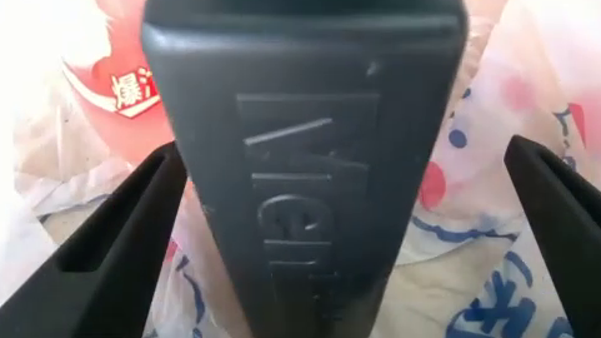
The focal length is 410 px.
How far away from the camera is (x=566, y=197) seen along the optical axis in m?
0.091

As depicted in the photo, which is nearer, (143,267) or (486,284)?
(143,267)

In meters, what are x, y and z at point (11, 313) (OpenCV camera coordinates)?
(-0.045, 0.023, 0.066)

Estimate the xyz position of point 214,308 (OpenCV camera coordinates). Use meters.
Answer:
(-0.024, 0.040, 0.119)

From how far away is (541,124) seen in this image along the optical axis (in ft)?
0.475

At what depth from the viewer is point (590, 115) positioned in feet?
0.426

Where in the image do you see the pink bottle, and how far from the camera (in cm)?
(110, 79), 11.0 cm

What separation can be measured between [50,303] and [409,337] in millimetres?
86

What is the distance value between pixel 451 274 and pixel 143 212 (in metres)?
0.087

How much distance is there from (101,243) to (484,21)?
15.4 centimetres

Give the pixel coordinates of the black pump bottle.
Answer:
[302, 167]

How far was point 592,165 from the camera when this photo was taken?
0.420 feet

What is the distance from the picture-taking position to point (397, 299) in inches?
4.60

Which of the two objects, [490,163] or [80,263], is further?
[490,163]

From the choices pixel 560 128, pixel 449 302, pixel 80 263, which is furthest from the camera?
pixel 560 128

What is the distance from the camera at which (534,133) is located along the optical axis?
143 mm

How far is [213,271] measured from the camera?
0.125 meters

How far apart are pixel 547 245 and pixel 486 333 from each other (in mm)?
31

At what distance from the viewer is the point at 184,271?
0.125m
